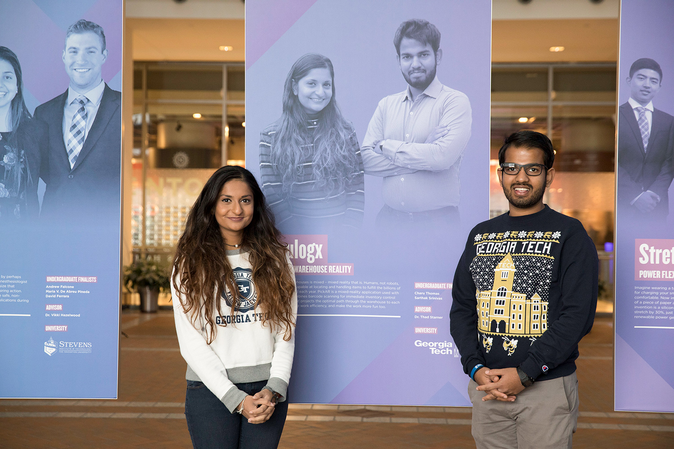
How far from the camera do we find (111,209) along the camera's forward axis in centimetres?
300

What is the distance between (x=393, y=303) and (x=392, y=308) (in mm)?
28

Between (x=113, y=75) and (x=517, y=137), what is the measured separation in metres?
2.25

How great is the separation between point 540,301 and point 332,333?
46.5 inches

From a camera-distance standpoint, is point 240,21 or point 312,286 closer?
point 312,286

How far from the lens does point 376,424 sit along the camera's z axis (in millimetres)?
4539

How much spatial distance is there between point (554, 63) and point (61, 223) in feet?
32.8

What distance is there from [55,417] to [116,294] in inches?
99.8

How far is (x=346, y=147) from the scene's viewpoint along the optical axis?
9.52 feet

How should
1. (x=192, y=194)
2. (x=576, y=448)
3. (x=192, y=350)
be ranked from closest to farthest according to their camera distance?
(x=192, y=350) → (x=576, y=448) → (x=192, y=194)

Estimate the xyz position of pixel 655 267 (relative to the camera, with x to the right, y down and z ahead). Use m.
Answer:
(1.72, 0.23, 2.84)

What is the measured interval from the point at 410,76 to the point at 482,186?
724mm

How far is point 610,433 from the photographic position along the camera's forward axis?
436cm

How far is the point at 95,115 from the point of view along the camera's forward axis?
9.86 feet

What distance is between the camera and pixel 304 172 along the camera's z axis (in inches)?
115

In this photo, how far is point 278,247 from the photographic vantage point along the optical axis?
2.41 meters

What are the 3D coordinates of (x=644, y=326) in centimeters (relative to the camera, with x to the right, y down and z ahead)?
(166, 55, 284)

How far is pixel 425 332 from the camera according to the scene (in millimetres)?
2877

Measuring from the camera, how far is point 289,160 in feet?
9.54

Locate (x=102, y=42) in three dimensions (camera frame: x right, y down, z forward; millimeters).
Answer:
(-1343, -1043, 3002)

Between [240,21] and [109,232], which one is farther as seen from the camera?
[240,21]

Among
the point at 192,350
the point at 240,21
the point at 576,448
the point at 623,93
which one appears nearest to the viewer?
the point at 192,350

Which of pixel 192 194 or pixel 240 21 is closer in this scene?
pixel 240 21
